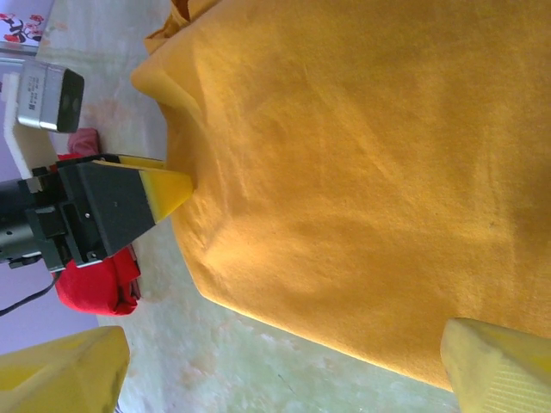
estimated depth of the cloth at (362, 172) (cm) = 16.1
3D dist the cloth at (362, 172) to point (441, 161) (cm) = 3.6
point (441, 161) distance from lens (cm) = 13.8
point (162, 139) camera depth (cm) = 32.4
